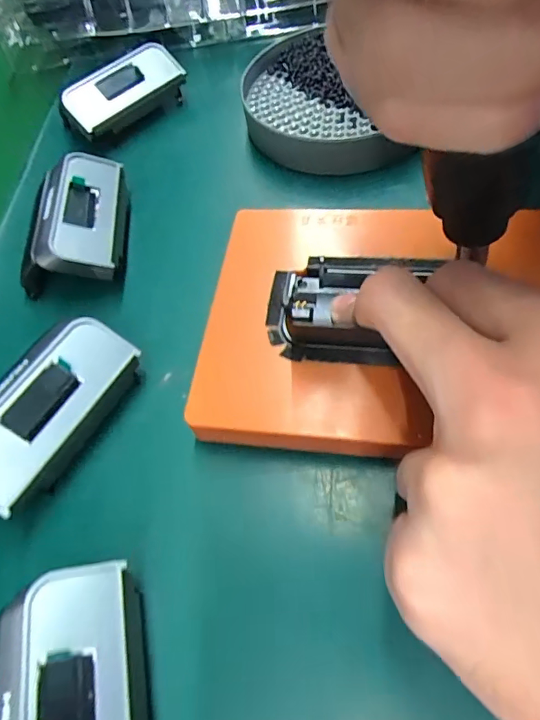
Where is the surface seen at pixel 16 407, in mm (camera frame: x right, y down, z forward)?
(-93, 17, 174)

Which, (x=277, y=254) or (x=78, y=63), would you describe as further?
(x=78, y=63)

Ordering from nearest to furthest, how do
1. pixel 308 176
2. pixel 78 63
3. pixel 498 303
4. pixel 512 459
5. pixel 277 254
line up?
1. pixel 512 459
2. pixel 498 303
3. pixel 277 254
4. pixel 308 176
5. pixel 78 63

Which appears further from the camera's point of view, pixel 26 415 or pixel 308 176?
pixel 308 176

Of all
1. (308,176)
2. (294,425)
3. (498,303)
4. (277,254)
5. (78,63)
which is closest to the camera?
(498,303)

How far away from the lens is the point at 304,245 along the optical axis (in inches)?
8.21

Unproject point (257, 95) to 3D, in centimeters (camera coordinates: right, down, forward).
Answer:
(-0.7, -15.9, 28.4)

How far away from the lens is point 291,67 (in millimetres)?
289

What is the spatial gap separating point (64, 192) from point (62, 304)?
5.5 centimetres

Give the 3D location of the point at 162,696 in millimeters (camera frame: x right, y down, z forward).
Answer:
(-33, 102, 144)

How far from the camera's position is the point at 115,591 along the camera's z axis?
14.6 centimetres

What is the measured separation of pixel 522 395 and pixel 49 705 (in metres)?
0.143

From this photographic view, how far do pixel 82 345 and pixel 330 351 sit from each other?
0.097 meters

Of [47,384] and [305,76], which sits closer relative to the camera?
[47,384]

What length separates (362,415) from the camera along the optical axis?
6.46 inches

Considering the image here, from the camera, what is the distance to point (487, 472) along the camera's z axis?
98mm

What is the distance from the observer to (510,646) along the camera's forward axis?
0.292 feet

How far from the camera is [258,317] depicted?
0.193m

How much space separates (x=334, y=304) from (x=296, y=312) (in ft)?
0.050

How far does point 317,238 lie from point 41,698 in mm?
185

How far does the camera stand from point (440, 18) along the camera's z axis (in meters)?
0.085

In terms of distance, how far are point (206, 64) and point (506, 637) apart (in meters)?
0.372

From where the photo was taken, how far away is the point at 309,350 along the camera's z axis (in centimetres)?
18.1
